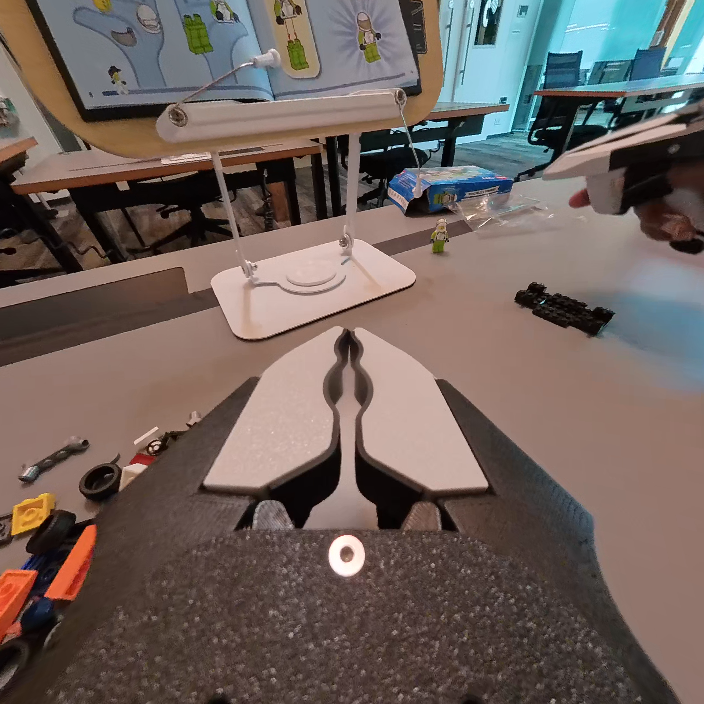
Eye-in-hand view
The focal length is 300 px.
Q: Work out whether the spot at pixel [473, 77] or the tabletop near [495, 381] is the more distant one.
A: The spot at pixel [473, 77], I'd say.
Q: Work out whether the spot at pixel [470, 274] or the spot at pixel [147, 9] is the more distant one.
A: The spot at pixel [470, 274], I'd say.
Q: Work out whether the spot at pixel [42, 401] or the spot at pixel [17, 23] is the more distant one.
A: The spot at pixel [42, 401], I'd say.
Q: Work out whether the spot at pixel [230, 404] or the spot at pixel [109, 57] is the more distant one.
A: The spot at pixel [109, 57], I'd say.
